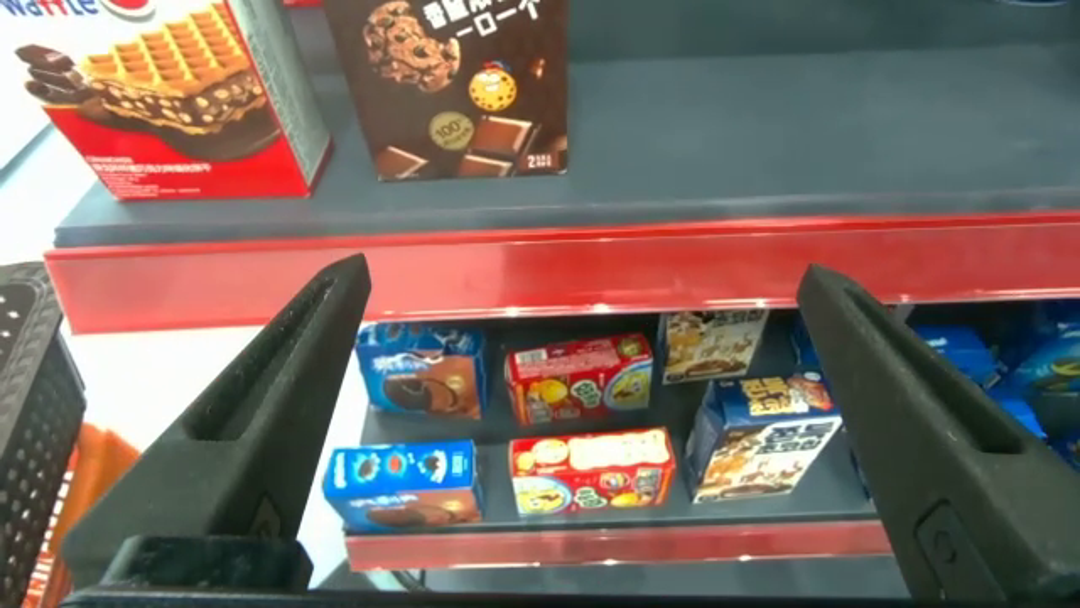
1. Determine the length of the orange box at (594,472). (Unit: inches)
5.5 inches
2. closer to camera: the orange box at (594,472) or the brown cookie box at (414,61)?
The brown cookie box
3. Depth reading at the red wafer box at (166,78) in inches?
8.2 inches
